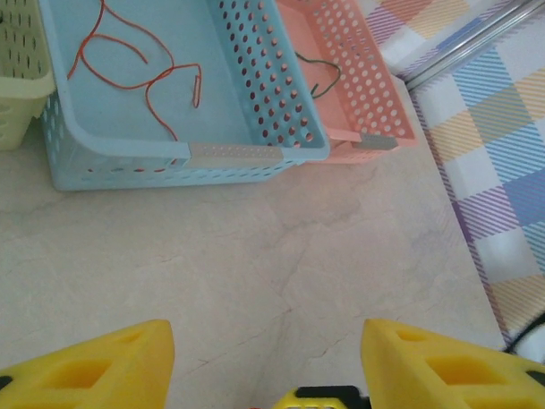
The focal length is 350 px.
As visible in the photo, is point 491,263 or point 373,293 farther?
point 491,263

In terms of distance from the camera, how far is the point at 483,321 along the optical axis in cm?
57.8

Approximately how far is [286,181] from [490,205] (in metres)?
0.521

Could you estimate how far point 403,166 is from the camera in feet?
1.965

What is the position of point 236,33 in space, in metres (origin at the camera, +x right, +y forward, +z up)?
(-0.038, 0.373, 0.183)

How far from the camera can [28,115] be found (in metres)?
0.186

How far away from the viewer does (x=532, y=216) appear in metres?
0.648

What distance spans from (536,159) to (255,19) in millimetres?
592

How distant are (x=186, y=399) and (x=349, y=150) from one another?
0.300 m

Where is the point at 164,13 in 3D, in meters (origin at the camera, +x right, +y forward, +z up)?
(-0.110, 0.353, 0.194)

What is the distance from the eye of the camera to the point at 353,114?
516 mm

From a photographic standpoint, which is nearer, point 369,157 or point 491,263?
point 369,157

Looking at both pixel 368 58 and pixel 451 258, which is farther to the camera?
pixel 451 258

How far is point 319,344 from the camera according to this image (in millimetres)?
331

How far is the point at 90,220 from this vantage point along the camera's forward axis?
0.778ft

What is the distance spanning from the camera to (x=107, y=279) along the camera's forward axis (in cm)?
23.0

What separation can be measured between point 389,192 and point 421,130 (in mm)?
267
